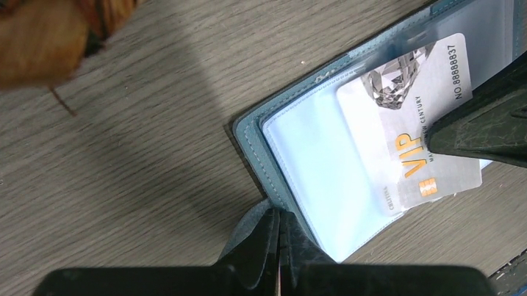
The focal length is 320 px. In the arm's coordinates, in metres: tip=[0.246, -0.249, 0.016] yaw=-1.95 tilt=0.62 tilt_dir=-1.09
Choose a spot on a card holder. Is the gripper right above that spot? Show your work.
Card holder: at (293, 136)
Going straight down, the gripper lands at: (273, 212)
Offset right in the image: about 0.007 m
Offset up in the image: about 0.038 m
Image right, in the arm's axes = (cos(yaw), sin(yaw)) = (cos(-1.95), sin(-1.95)) = (-0.370, -0.929)
Image up, in the arm's axes = (-sin(yaw), cos(yaw)) = (0.929, -0.370)
Move = offset right * image right + offset up * image up = 0.007 * (-0.370, -0.929) + 0.038 * (0.929, -0.370) = (0.033, -0.021) m
New position = tip + move = (0.246, -0.249) + (0.033, -0.021) = (0.279, -0.270) m
Distance to move = sqrt(0.033^2 + (-0.021)^2) = 0.039 m
Lined up (within 0.02 m)? 0.039 >= 0.02, so no
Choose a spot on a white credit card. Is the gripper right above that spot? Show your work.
White credit card: at (403, 95)
Going straight down, the gripper lands at: (273, 212)
Offset right in the image: about 0.057 m
Offset up in the image: about 0.054 m
Image right, in the arm's axes = (cos(yaw), sin(yaw)) = (cos(-1.95), sin(-1.95)) = (-0.370, -0.929)
Image up, in the arm's axes = (-sin(yaw), cos(yaw)) = (0.929, -0.370)
Move = offset right * image right + offset up * image up = 0.057 * (-0.370, -0.929) + 0.054 * (0.929, -0.370) = (0.029, -0.073) m
New position = tip + move = (0.246, -0.249) + (0.029, -0.073) = (0.275, -0.322) m
Distance to move = sqrt(0.029^2 + (-0.073)^2) = 0.079 m
Lined up (within 0.02 m)? 0.079 >= 0.02, so no
